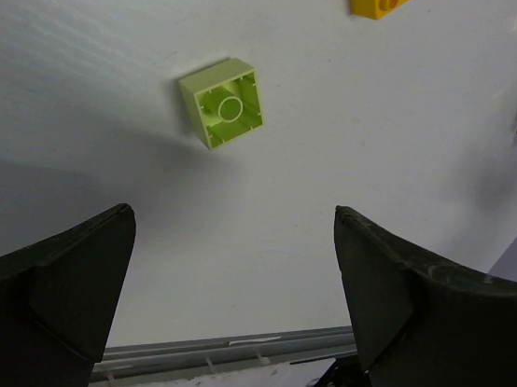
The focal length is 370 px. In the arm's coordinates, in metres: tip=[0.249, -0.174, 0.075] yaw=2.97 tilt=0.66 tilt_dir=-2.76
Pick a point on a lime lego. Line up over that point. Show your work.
Lime lego: pixel (222, 103)
Going straight down, the gripper lands at: (172, 152)
Gap right in the image ~ 0.019 m
Gap up in the image ~ 0.031 m
Image right, in the arm's axes = (cos(yaw), sin(yaw)) = (cos(2.97), sin(2.97)) = (-0.985, 0.171)
Image up, in the arm's axes = (-sin(yaw), cos(yaw)) = (-0.171, -0.985)
Move = gap right * image right + gap up * image up = 0.019 * (-0.985, 0.171) + 0.031 * (-0.171, -0.985) = (-0.024, -0.027) m
Target = tip + move = (0.249, -0.174) + (-0.024, -0.027) = (0.225, -0.201) m
Distance to move = sqrt((-0.024)**2 + (-0.027)**2) = 0.036 m
Lined up already (within 0.02 m)? 0.036 >= 0.02, so no
